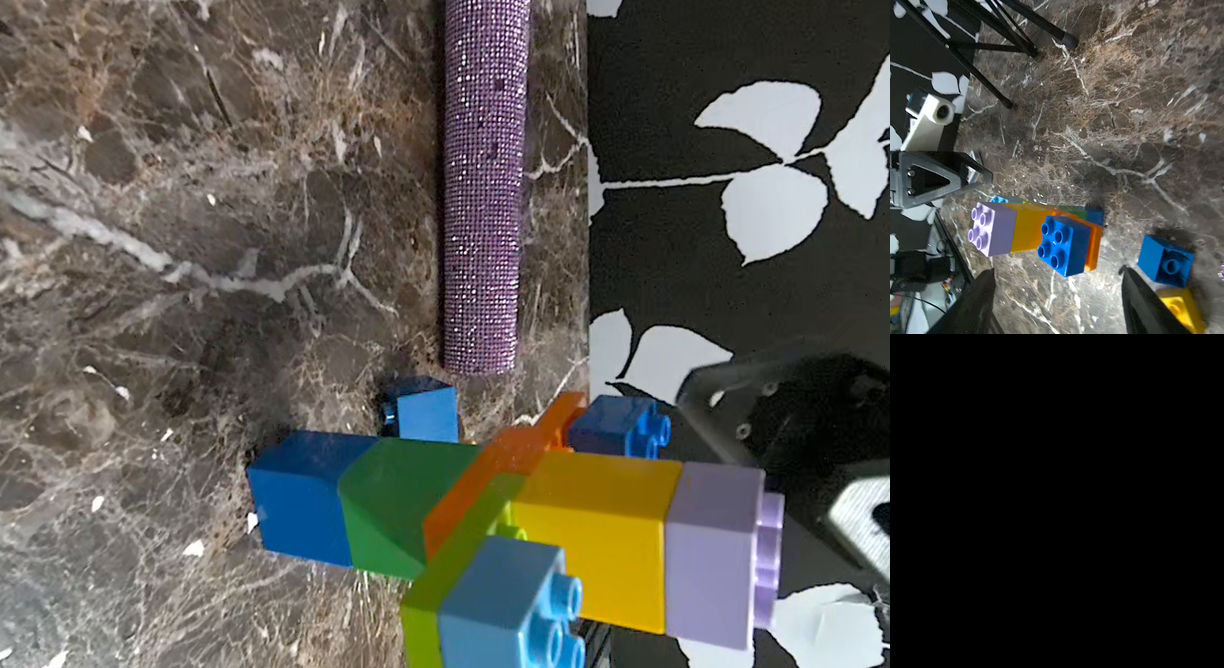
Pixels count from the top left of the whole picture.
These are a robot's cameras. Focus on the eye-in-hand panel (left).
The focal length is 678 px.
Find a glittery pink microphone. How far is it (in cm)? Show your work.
Pixel: (484, 146)
Endpoints: (445, 103), (525, 103)
Span in pixels = 525 - 445 = 80 px
Physical span ≈ 3.9 cm
Distance from the camera = focal length × physical span / span in pixels = 678 × 3.9 / 80 = 33.1 cm
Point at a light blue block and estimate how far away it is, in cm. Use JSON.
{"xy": [514, 543], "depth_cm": 16.8}
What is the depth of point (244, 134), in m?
0.228
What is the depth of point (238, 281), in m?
0.229
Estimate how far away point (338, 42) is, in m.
0.272
